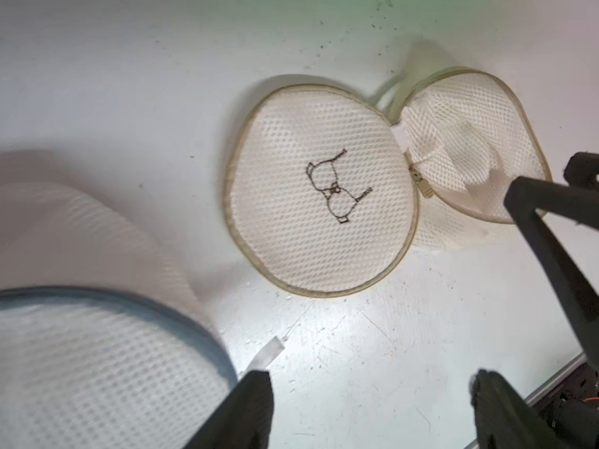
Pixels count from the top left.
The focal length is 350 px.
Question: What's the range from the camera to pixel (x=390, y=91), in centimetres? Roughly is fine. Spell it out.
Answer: Thirty centimetres.

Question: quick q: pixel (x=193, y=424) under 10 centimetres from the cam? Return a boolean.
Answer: False

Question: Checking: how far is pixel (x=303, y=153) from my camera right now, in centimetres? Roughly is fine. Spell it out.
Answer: Twenty-eight centimetres.

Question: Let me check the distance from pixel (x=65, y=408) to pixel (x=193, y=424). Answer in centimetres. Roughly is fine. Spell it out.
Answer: Six centimetres.

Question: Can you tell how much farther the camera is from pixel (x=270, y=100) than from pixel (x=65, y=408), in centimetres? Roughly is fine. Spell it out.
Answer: Nine centimetres.

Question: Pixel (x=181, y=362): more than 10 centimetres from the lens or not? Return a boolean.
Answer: True

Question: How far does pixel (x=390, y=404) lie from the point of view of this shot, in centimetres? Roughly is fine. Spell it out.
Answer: Thirty-four centimetres.

